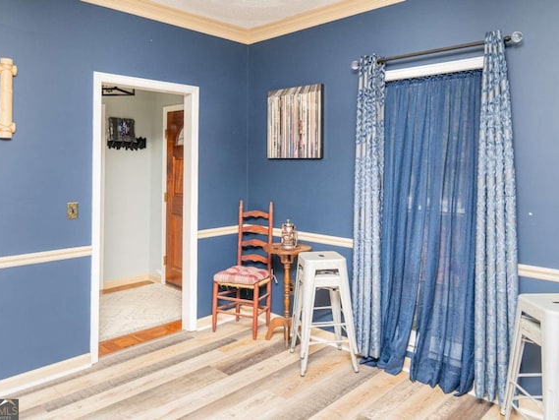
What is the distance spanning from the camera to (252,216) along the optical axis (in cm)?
410

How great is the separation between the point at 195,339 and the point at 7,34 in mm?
2516

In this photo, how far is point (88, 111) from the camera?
306 centimetres

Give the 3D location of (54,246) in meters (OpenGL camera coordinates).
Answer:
(-1.48, -0.24, -2.92)

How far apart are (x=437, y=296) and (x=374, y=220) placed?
639 millimetres

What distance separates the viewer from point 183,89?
12.0 ft

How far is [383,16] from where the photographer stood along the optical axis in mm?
3178

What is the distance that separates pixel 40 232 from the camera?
2.85 m

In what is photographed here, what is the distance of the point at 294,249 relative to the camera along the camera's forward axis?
349cm

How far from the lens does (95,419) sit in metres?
2.46

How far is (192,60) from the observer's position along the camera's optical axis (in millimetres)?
3697

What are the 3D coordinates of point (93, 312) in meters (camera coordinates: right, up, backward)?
(-1.31, -0.72, -3.15)

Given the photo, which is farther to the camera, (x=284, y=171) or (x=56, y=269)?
(x=284, y=171)

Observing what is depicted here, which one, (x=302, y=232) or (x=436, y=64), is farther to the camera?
(x=302, y=232)

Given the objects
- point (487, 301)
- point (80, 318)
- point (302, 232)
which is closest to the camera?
point (487, 301)

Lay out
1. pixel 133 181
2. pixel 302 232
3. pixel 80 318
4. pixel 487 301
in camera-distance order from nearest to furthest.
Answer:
pixel 487 301 < pixel 80 318 < pixel 302 232 < pixel 133 181

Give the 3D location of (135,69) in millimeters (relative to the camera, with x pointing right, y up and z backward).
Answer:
(-1074, 1044, -3310)

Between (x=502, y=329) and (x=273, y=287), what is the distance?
1.97 metres

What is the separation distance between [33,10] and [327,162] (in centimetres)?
225

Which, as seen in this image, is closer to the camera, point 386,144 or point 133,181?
point 386,144

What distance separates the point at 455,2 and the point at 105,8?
2.34 metres

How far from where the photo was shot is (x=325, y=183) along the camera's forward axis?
3.59 meters

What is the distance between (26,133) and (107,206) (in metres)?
2.25
